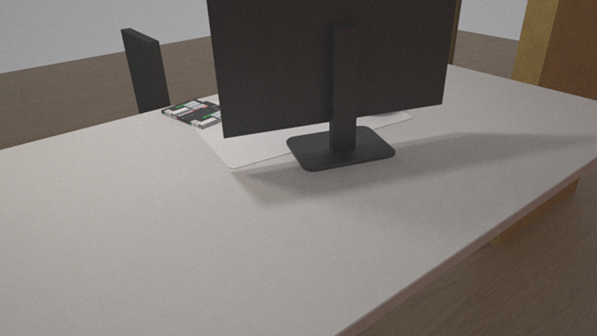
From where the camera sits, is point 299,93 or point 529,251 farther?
point 529,251

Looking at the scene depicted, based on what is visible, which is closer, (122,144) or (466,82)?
(122,144)

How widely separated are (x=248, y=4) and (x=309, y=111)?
0.26 metres

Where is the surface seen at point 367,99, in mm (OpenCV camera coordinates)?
(154, -154, 974)

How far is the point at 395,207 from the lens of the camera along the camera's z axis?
0.81 m

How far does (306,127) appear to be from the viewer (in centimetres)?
112.7

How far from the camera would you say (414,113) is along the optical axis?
119.3 centimetres

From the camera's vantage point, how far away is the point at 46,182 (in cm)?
92.6

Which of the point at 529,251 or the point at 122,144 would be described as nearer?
the point at 122,144

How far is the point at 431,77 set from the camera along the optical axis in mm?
1000

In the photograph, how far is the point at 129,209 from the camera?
0.83 metres

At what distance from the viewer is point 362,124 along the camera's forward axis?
1.14 m

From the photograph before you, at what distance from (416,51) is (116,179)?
70.2cm

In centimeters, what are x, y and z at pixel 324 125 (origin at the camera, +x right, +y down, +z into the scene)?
(6.8, -11.0, 113.5)

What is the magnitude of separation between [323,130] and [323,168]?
208 millimetres

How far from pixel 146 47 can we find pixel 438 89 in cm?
151.9

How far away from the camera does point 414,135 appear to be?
107.5 cm
